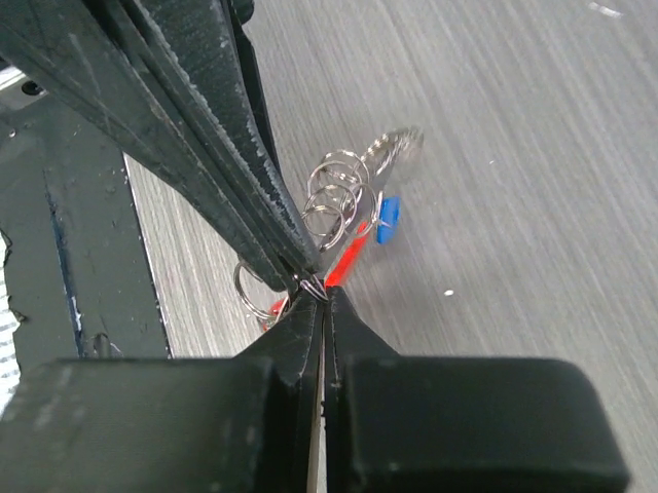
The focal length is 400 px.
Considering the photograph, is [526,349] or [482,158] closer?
[526,349]

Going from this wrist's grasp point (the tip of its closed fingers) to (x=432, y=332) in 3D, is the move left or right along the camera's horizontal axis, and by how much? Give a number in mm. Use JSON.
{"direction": "right", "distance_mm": 69}

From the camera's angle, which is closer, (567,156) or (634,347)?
(634,347)

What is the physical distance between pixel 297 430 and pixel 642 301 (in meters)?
0.282

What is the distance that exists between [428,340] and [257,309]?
0.112 meters

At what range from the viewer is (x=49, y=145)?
30.5 centimetres

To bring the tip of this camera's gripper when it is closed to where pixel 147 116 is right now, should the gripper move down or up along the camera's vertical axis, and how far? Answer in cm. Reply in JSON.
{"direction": "up", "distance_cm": 4.3}

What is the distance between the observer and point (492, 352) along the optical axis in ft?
0.835

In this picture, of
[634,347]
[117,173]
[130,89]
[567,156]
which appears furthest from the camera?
[117,173]

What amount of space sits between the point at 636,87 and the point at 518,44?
86 millimetres

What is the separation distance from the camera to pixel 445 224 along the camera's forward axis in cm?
27.2

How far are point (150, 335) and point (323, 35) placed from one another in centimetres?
25.4

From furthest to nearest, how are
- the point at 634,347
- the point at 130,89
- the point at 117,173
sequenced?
the point at 117,173 → the point at 634,347 → the point at 130,89

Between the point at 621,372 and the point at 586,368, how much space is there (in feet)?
0.067

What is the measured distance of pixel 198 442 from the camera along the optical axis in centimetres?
3.0

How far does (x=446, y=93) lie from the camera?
0.289 meters

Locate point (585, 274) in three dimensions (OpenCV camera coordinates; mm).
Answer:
(165, 19, 259)

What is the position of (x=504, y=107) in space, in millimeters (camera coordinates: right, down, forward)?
(123, -99, 284)

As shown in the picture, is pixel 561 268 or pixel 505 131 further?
pixel 505 131

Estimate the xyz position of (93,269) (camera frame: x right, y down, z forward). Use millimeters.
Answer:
(-170, 17, 286)

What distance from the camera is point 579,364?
249 millimetres

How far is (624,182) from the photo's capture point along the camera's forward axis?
267 mm

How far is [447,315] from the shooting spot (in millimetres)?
261

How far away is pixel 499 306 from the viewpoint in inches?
10.22

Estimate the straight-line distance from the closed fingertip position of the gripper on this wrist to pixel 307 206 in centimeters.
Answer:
13.7

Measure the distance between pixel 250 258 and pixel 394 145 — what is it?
0.684ft

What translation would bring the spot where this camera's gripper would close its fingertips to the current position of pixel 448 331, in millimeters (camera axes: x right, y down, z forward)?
(79, 37, 110)
